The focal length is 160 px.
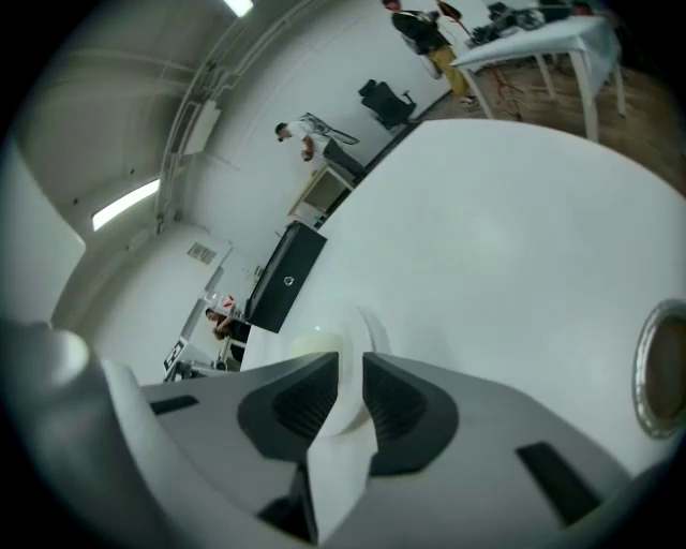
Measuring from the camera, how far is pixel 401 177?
0.764 feet

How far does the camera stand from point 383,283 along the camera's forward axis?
0.161 m

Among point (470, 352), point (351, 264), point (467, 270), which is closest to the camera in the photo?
point (470, 352)

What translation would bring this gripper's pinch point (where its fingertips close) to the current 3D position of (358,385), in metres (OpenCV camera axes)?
(0.016, 0.043, 0.016)

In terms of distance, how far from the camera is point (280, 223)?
331.8 centimetres

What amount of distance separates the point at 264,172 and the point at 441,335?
3.550 m

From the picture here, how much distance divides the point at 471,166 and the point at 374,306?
0.613ft

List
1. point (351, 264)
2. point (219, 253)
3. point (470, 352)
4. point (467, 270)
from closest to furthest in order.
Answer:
point (470, 352) < point (467, 270) < point (351, 264) < point (219, 253)

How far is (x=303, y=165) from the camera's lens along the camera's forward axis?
261.3 centimetres

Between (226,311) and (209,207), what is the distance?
382.1 centimetres

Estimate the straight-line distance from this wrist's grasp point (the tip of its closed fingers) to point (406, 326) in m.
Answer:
0.056

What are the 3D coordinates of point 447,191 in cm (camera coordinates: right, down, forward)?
(10.7, -9.0, 14.7)

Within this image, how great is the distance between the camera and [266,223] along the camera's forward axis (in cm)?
324.9

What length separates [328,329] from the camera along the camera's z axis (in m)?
0.191

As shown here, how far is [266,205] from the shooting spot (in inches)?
117.61

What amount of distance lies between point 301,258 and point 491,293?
12.17 inches

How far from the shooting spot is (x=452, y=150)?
164 mm

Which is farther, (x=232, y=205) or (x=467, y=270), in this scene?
(x=232, y=205)

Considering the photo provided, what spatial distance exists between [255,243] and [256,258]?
1.511ft

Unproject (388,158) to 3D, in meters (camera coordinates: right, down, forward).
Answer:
(0.091, -0.261, 0.311)

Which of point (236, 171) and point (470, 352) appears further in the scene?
point (236, 171)

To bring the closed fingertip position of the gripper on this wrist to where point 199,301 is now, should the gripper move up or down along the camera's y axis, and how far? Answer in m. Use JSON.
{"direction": "down", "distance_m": 0.441}

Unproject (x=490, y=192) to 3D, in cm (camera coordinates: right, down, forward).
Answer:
(12.6, -7.3, 10.6)

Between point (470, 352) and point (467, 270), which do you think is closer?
point (470, 352)

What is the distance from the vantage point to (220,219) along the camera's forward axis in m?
2.946

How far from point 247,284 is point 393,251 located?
384.9 centimetres

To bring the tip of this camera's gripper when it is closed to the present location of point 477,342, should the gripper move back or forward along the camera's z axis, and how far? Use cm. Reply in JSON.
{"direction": "back", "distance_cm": 3.0}
